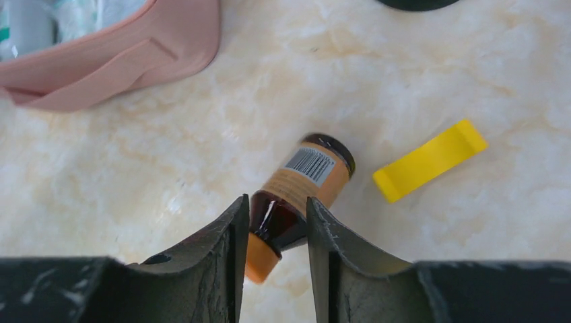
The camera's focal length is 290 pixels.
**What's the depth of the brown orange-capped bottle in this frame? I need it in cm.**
approx. 18.9 centimeters

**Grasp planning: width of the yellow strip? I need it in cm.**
approx. 2.4 centimeters

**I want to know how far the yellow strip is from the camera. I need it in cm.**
approx. 21.2 centimeters

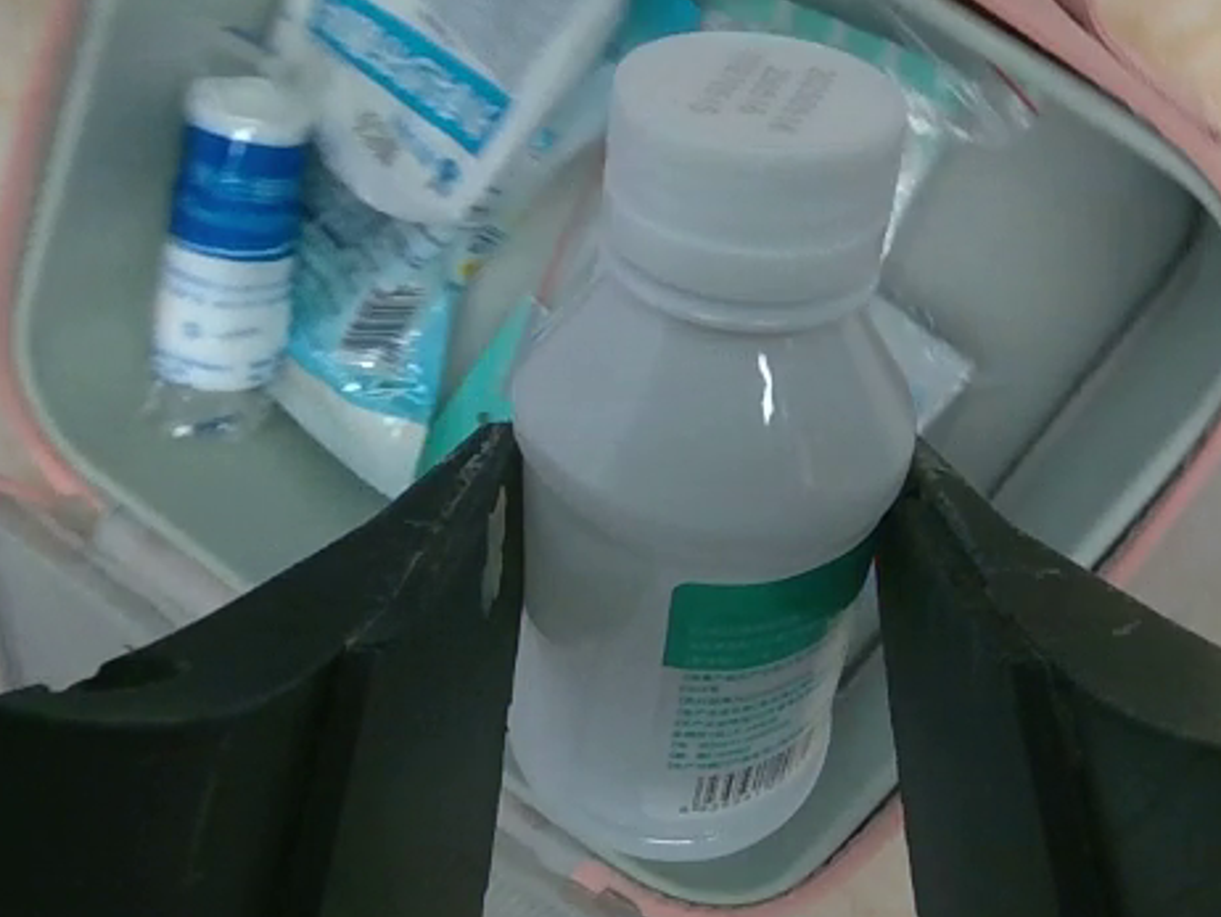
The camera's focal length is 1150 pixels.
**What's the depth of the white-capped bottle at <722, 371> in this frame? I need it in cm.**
approx. 11.1 centimeters

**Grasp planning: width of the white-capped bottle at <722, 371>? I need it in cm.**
approx. 4.2 centimeters

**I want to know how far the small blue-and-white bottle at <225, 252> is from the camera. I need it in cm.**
approx. 29.1 centimeters

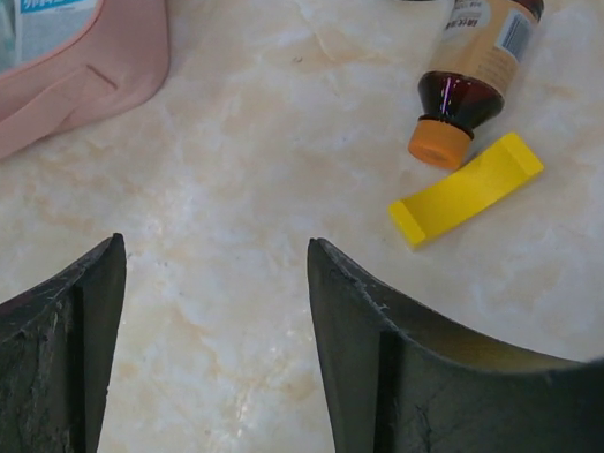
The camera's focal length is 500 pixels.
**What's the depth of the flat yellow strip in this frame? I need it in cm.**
approx. 26.6 centimeters

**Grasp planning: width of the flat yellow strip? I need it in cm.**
approx. 2.5 centimeters

